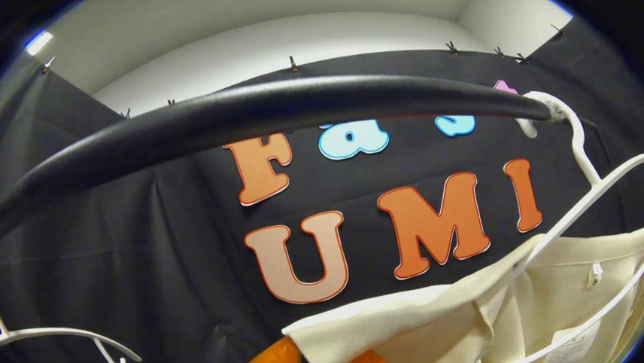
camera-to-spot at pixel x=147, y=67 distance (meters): 1.162
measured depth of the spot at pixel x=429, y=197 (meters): 0.672
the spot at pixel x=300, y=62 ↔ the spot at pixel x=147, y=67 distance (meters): 1.149
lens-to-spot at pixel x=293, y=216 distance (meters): 0.720
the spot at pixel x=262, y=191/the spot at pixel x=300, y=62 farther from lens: spot at pixel x=300, y=62
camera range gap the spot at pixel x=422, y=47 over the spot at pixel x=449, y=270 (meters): 0.254
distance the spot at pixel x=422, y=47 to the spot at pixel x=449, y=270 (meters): 1.056
